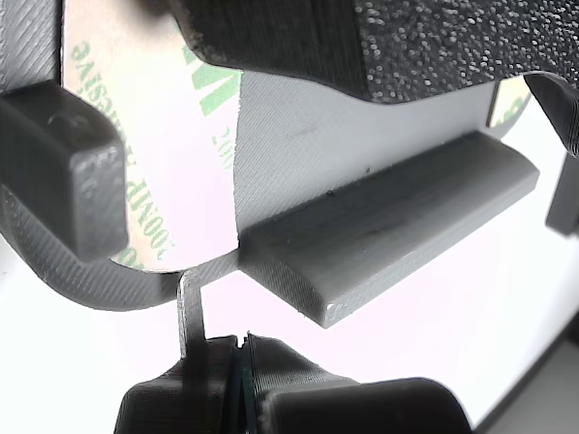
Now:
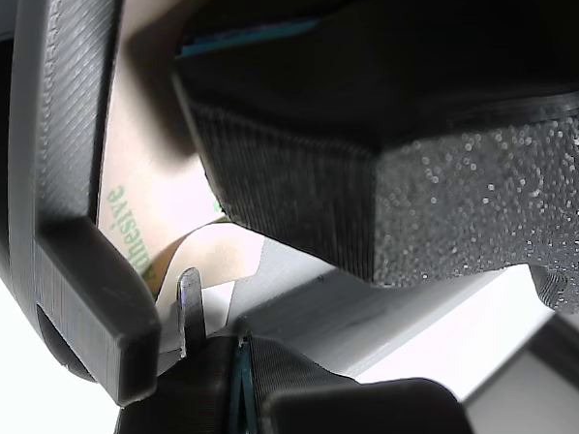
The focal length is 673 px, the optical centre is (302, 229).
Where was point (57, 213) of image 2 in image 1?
[18, 74]
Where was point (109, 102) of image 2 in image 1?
out of view
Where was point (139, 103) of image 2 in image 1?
out of view
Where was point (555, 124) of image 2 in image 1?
out of view
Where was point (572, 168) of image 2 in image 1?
out of view
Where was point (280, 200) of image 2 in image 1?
[249, 1]
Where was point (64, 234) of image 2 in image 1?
[25, 94]
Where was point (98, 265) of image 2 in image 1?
[56, 106]
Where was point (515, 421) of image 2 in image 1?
[563, 411]
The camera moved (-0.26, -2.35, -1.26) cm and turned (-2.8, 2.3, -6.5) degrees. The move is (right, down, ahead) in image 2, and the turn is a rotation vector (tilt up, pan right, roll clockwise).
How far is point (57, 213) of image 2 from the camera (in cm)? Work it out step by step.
Match in image 1: (18, 74)
Lens distortion: too large to triangulate
Depth ~ 8.0 cm
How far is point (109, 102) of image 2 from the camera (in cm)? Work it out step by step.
Match in image 1: out of view, so can't triangulate
Depth ~ 7.5 cm
